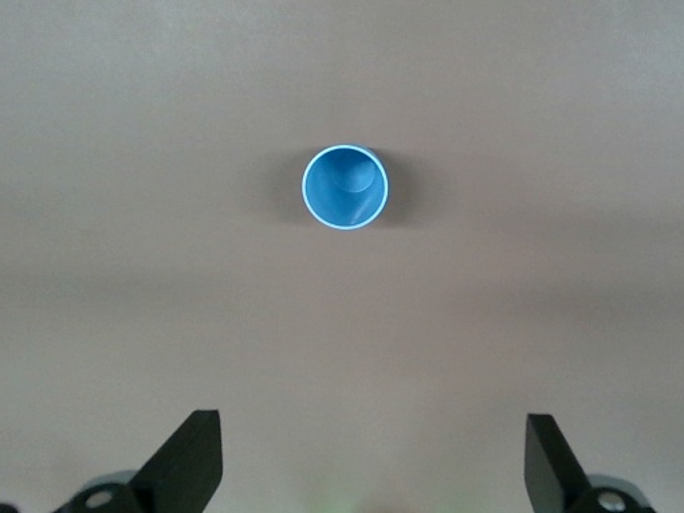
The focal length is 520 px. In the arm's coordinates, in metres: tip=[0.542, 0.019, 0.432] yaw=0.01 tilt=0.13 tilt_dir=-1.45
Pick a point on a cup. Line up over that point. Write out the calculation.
Cup: pixel (345, 187)
Where the gripper would land: (393, 196)
Offset right in the picture ≈ -0.053 m
Offset up in the picture ≈ 0.012 m
Picture right, in the arm's axes = (cos(yaw), sin(yaw)) = (cos(0.01), sin(0.01)) = (1.000, 0.010)
Picture up, in the arm's axes = (-sin(yaw), cos(yaw)) = (-0.010, 1.000)
Move = offset right × picture right + offset up × picture up = -0.053 × (1.000, 0.010) + 0.012 × (-0.010, 1.000) = (-0.053, 0.011) m
Goal = tip + move = (0.542, 0.019) + (-0.053, 0.011) = (0.489, 0.030) m
Distance to move = √((-0.053)² + 0.011²) = 0.054 m
Already lined up (within 0.02 m)? 0.054 ≥ 0.02, so no
